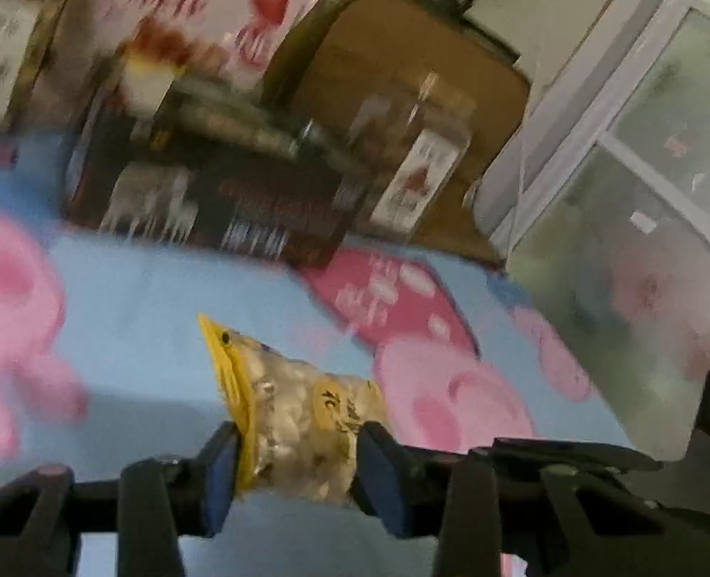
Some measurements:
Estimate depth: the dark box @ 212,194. 317 millimeters
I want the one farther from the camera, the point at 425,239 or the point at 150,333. The point at 425,239
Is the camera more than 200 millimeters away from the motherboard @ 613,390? I can't tell, because I don't see any motherboard.
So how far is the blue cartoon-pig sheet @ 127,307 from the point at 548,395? 387 millimeters
